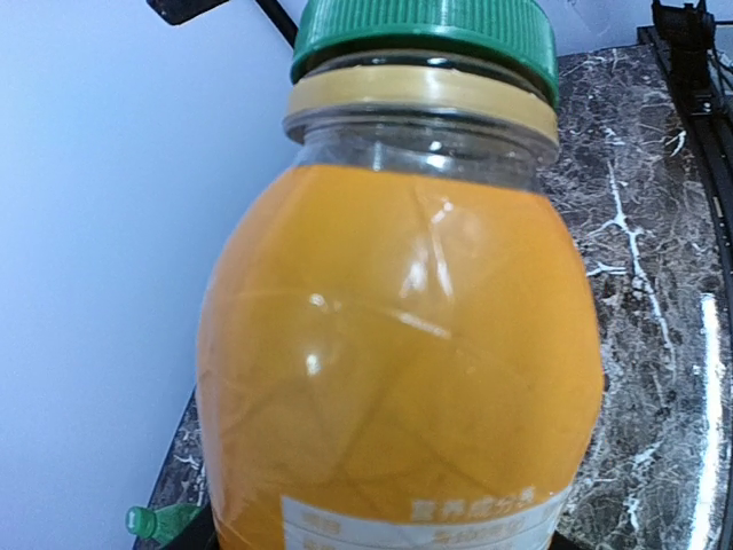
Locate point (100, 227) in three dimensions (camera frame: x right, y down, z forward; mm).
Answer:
(-393, -75, 510)

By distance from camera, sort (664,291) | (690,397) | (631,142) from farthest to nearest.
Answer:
(631,142) > (664,291) > (690,397)

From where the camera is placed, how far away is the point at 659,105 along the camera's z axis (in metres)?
0.409

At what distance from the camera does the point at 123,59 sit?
516 millimetres

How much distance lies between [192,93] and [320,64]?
2.346ft

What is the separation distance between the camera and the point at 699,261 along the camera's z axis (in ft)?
0.951

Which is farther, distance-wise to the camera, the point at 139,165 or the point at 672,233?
the point at 139,165

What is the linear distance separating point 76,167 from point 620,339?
72.5 cm

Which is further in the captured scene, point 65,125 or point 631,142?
point 65,125

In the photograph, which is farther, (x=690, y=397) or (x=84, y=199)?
(x=84, y=199)

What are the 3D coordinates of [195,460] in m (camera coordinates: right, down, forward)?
(-0.241, 0.273, 0.509)

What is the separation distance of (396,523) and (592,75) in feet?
2.345

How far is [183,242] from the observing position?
2.066ft

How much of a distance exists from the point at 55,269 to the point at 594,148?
30.33 inches

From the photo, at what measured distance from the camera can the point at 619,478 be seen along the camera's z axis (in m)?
0.243

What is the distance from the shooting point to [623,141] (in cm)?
41.7

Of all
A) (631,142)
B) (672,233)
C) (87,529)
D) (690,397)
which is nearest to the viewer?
(690,397)

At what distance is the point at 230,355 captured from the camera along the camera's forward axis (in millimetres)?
55

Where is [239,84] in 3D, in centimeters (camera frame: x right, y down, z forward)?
(-24.1, -39.5, 71.9)

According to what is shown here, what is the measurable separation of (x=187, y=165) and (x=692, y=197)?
75.2cm

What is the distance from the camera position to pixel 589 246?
377 mm

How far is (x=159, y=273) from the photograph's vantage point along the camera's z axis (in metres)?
0.592

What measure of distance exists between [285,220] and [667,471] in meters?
0.351
